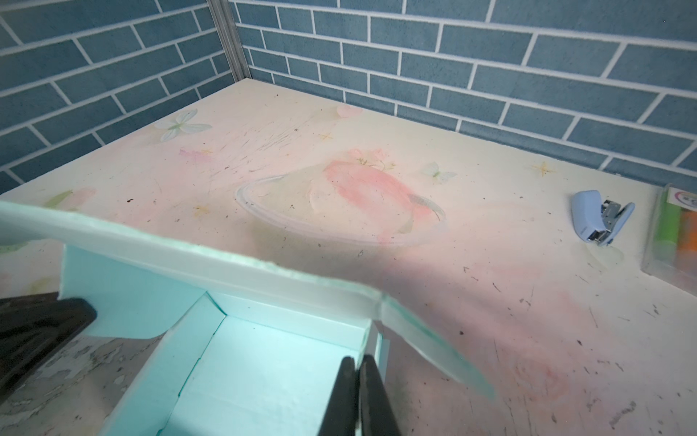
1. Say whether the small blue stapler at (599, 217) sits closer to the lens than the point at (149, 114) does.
yes
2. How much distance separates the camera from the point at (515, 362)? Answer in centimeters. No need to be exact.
20
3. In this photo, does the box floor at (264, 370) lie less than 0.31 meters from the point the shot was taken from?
yes
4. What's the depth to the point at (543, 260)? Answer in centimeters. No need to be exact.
26
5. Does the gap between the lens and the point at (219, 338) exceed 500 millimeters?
no
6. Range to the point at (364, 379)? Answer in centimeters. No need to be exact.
8
